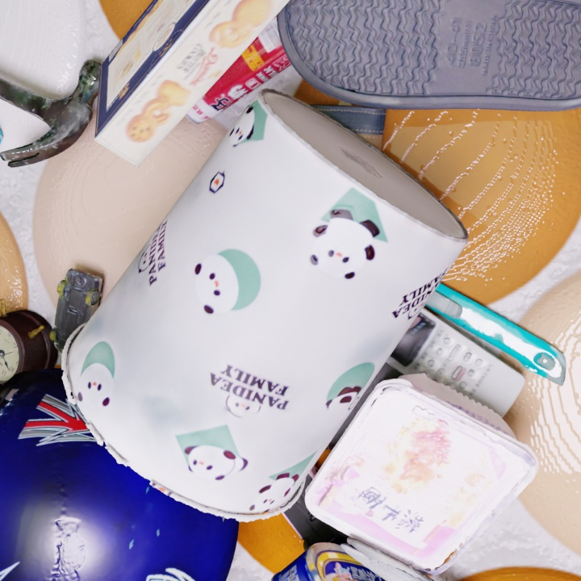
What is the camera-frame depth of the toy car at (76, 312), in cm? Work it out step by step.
Opposite edges: (73, 268), (60, 351)
True span across the line of sight ≈ 8.6 cm
Span in the image = sqrt((73 - 60)^2 + (351 - 268)^2) = 84 px
Focal length ≈ 740 px
Depth = focal length * true span / span in the image = 740 * 8.6 / 84 = 75.8 cm
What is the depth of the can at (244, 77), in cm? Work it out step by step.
Opposite edges: (277, 23), (189, 119)
True span across the line of sight ≈ 11.5 cm
Span in the image = sqrt((277 - 189)^2 + (119 - 23)^2) = 130 px
Depth = focal length * true span / span in the image = 740 * 11.5 / 130 = 65.5 cm
